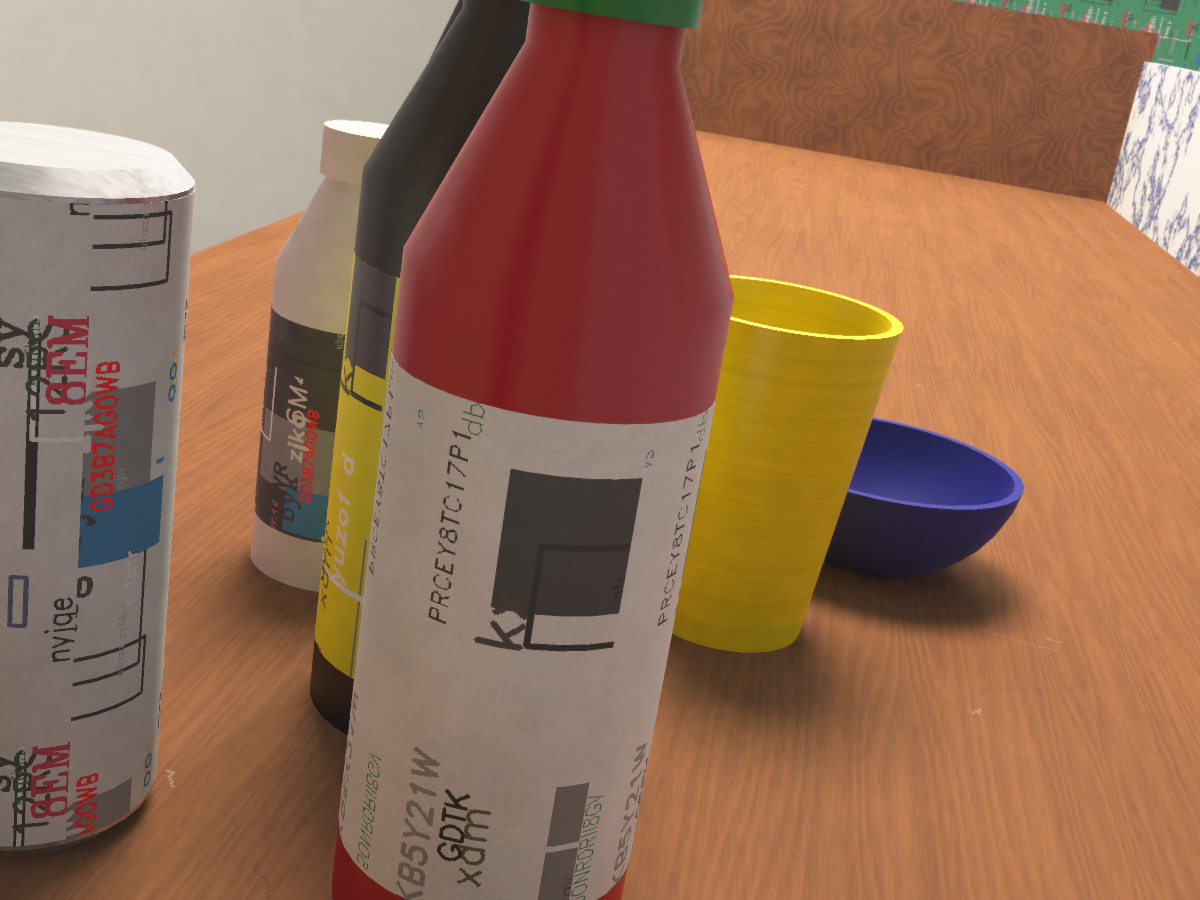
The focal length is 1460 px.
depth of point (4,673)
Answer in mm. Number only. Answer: 266
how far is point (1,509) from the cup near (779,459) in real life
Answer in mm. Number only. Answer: 207
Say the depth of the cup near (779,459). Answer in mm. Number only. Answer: 394
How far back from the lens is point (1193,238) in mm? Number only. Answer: 1340
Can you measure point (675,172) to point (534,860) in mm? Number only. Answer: 123
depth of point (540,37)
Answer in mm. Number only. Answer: 235
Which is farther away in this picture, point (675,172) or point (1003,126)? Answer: point (1003,126)
